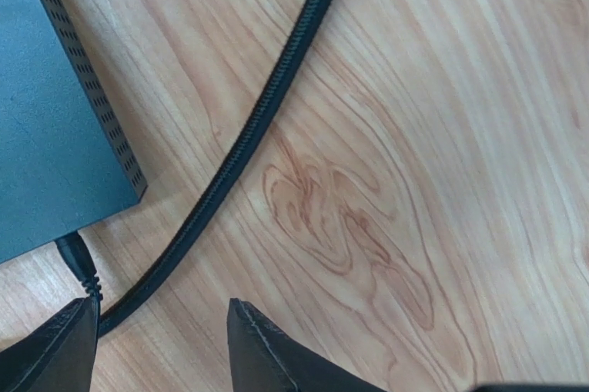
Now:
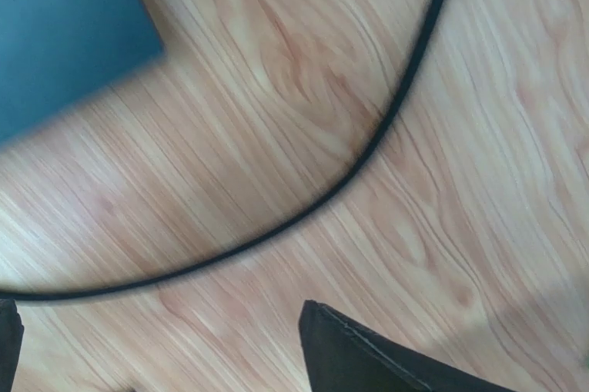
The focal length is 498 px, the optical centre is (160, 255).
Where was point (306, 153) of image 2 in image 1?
[310, 301]
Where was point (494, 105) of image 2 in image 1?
[552, 267]
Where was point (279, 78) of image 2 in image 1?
[284, 210]
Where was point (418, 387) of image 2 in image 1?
on the gripper
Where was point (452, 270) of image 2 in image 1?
out of view
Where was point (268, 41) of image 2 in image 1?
[272, 166]
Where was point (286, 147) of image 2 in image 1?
[286, 292]
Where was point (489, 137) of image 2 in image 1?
[542, 304]
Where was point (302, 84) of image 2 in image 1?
[312, 221]
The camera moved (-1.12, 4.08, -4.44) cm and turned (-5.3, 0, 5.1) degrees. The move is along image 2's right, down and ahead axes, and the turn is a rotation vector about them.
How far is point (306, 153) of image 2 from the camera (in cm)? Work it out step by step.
Match in image 1: (310, 301)
Lens distortion: small
With the camera's turn undone = (310, 301) rotated by (5.3, 0, -5.1) degrees = (311, 241)
Disparity in y = 241 - 153 = 88 px
Pixels from centre = 241 - 255 = -14 px
Depth = (focal length * move down - pixels from centre * move ahead) / disparity = (498 * 4.08 - (-14) * (-4.44)) / 88 = (2031.84 - 62.16) / 88 = 1969.68 / 88 = 22.4 cm
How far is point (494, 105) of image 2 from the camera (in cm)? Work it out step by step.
Match in image 1: (552, 267)
Lens distortion: small
With the camera's turn undone = (552, 267) rotated by (5.3, 0, -5.1) degrees = (552, 186)
Disparity in y = 186 - 105 = 81 px
Pixels from centre = 186 - 255 = -69 px
Depth = (focal length * move down - pixels from centre * move ahead) / disparity = (498 * 4.08 - (-69) * (-4.44)) / 81 = (2031.84 - 306.36) / 81 = 1725.48 / 81 = 21.3 cm
